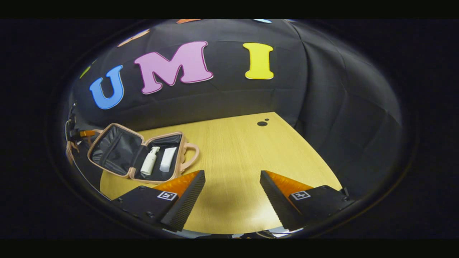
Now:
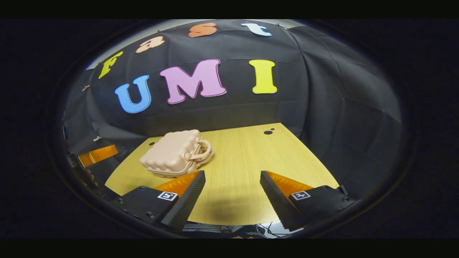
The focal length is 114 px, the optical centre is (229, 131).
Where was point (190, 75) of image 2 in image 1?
[169, 59]
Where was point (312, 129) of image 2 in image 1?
[307, 120]
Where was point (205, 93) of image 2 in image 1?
[187, 79]
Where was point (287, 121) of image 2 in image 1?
[282, 110]
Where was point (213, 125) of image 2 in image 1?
[197, 116]
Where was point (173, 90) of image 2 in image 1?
[148, 78]
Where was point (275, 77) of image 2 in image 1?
[272, 62]
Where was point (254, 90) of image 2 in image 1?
[246, 75]
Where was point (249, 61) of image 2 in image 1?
[243, 44]
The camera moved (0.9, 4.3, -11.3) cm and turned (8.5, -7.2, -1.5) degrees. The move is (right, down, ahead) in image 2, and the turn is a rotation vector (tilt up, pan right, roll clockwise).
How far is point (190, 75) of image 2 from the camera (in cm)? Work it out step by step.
Same point in image 1: (169, 59)
Lens distortion: too large to triangulate
Estimated depth ~ 55.4 cm
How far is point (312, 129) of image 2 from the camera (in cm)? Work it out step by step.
Same point in image 1: (307, 120)
Lens distortion: too large to triangulate
Estimated depth ~ 77.3 cm
